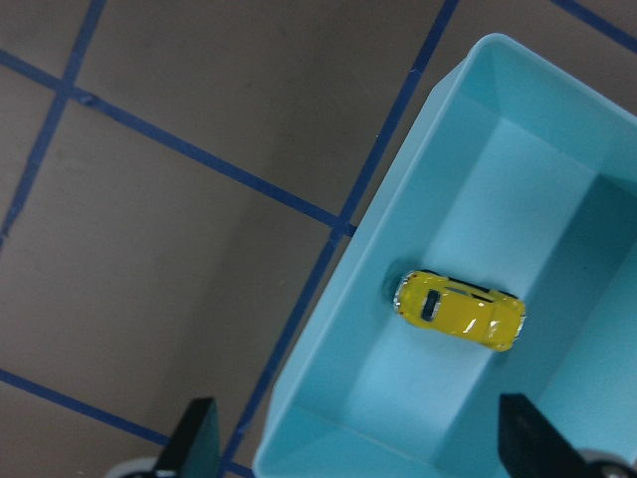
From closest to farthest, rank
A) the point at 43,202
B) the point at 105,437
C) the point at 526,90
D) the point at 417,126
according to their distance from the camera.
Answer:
the point at 526,90 → the point at 417,126 → the point at 43,202 → the point at 105,437

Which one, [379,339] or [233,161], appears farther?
[379,339]

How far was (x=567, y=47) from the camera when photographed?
37.3 centimetres

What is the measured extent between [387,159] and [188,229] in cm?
17.5

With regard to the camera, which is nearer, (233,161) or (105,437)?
(233,161)

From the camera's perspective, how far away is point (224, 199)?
37.9 cm

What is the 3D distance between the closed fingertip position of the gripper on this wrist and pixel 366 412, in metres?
0.27

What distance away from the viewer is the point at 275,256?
390 mm

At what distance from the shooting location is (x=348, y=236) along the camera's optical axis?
39.1cm

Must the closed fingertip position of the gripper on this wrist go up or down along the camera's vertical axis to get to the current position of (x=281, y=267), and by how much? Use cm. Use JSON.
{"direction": "up", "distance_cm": 3.3}

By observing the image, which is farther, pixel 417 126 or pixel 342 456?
pixel 342 456

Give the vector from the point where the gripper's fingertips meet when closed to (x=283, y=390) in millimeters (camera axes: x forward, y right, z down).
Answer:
(195, -43, 59)

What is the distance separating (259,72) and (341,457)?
317 mm

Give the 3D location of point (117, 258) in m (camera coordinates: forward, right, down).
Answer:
(0.383, -0.172, 0.019)

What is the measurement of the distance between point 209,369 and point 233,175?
0.17 metres

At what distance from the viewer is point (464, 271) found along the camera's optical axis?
1.306ft

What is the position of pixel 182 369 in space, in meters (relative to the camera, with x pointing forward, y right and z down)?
(0.404, -0.125, 0.118)

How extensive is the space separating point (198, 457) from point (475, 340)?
29.6 cm

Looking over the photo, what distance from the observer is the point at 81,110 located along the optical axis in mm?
361

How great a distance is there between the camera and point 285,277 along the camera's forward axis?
394 mm

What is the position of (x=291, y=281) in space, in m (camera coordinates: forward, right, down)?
(0.395, -0.029, 0.039)

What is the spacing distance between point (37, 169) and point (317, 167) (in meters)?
0.22

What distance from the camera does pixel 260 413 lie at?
41.4 cm

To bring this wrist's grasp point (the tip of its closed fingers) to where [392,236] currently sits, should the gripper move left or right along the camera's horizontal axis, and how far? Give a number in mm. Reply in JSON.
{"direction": "right", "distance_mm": 47}

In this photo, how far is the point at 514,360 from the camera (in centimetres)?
41.4

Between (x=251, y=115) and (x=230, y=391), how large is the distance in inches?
9.47

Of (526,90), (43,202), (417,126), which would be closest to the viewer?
(526,90)
